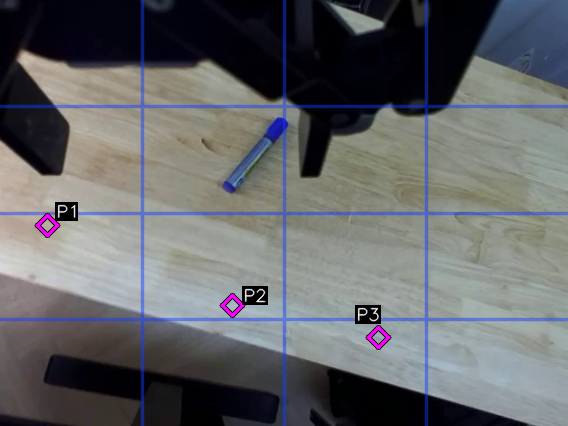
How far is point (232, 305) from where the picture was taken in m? about 0.546 m
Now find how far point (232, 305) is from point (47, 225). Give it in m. about 0.248 m
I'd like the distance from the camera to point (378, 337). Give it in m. about 0.578 m
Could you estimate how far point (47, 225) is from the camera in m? about 0.519 m
